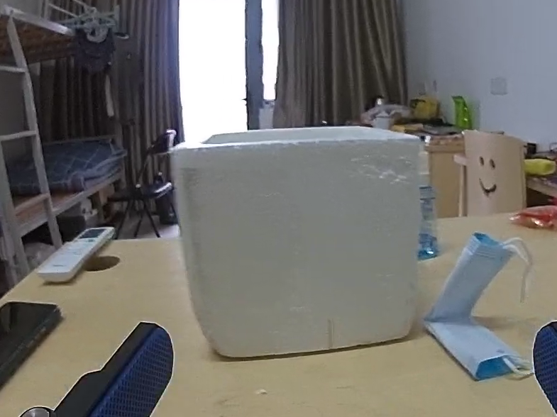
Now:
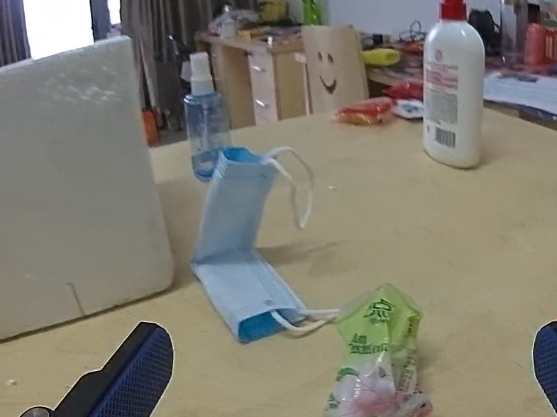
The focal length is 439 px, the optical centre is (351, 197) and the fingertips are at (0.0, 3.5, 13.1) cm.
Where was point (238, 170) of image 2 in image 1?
[486, 250]
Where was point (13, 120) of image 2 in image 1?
[319, 183]
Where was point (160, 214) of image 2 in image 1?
[416, 277]
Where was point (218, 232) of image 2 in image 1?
[453, 299]
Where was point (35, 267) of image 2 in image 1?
[303, 303]
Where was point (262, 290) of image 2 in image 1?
[490, 343]
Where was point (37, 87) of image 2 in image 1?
[346, 161]
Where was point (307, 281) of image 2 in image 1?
[518, 342]
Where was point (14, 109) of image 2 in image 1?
[322, 175]
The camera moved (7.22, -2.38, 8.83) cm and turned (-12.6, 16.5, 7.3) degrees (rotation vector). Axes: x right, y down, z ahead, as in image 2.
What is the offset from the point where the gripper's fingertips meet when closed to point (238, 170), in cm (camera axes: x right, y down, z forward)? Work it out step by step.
Same point in image 1: (486, 250)
Lens distortion: too large to triangulate
Estimated depth ≈ 24.8 cm
Right of the camera ≈ -6.6 cm
Down from the camera ≈ -1.6 cm
Offset = (right, down, depth) - fingertips = (-6.6, -1.6, 24.8) - (0.0, 3.5, 13.1) = (-6.6, -5.1, 11.7) cm
If I closed now, would that point be between the fingertips? no
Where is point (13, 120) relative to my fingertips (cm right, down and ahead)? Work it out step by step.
Same point in image 1: (319, 183)
Lens distortion: too large to triangulate
Estimated depth ≈ 17.8 cm
Right of the camera ≈ -17.9 cm
Down from the camera ≈ -4.1 cm
Offset = (right, down, depth) - fingertips = (-17.9, -4.1, 17.8) - (0.0, 3.5, 13.1) = (-17.9, -7.6, 4.7) cm
If I closed now, would that point be between the fingertips? no
